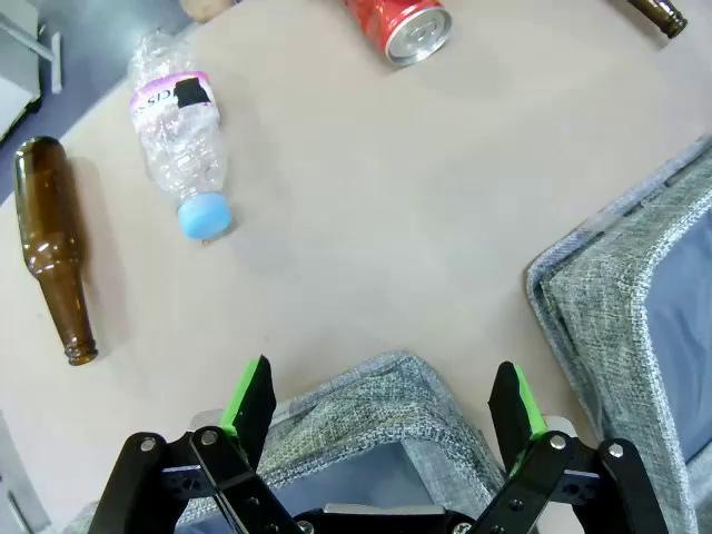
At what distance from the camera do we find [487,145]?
239mm

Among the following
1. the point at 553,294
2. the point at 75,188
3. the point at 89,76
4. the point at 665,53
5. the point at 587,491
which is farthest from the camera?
the point at 89,76

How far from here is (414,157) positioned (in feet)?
0.806

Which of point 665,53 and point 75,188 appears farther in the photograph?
point 75,188

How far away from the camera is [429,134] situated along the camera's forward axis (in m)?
0.245

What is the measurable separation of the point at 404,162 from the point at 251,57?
0.484 ft

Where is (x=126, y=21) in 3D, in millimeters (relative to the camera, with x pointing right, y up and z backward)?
(-850, 929, -1110)

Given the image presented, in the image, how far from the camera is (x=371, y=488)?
0.743ft

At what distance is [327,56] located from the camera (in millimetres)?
261

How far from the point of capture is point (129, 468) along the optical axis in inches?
3.20

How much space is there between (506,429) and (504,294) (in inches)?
4.83

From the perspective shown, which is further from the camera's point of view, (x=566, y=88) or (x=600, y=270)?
(x=566, y=88)

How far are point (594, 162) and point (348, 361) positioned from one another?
0.205m

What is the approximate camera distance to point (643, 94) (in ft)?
0.732

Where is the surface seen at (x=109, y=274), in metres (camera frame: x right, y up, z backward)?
(-0.192, -0.001, -0.275)

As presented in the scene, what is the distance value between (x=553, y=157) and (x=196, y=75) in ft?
0.800

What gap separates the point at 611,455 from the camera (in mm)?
84

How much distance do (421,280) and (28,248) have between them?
289mm

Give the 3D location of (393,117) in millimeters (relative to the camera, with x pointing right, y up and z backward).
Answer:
(24, 102, -250)

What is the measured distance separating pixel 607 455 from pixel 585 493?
1.3 cm

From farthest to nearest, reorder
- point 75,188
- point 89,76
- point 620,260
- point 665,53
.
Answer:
point 89,76 → point 75,188 → point 665,53 → point 620,260

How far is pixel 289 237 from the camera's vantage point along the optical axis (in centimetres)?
25.4

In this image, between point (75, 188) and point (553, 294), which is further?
point (75, 188)
